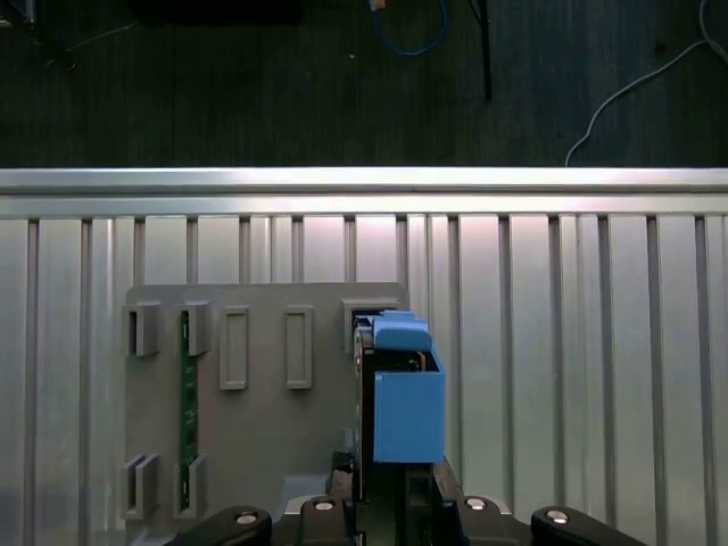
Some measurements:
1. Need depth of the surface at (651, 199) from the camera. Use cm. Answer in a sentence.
The picture puts the surface at (651, 199) at a depth of 35.2 centimetres.
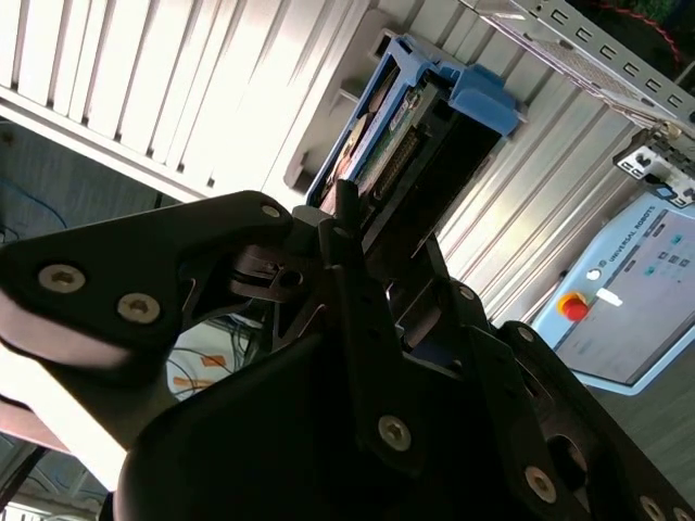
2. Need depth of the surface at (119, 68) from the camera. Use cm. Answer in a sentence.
The picture puts the surface at (119, 68) at a depth of 47.3 centimetres.
